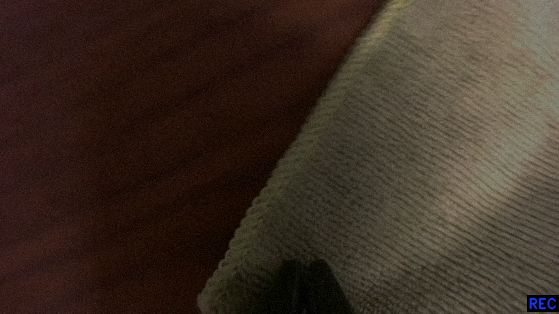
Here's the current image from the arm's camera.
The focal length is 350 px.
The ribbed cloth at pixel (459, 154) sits 0.096 m from the camera.
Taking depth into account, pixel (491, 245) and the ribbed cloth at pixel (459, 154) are 0.028 m apart.
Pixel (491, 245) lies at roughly 0.096 m from the camera.
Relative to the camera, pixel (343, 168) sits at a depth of 0.096 m.
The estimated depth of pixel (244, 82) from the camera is 0.099 m.
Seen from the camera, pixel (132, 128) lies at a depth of 0.098 m.
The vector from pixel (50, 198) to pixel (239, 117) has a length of 0.055 m.
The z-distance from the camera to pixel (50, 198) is 0.097 m.
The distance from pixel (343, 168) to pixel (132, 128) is 0.059 m.
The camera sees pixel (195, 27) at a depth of 0.098 m.
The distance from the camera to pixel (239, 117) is 0.099 m.
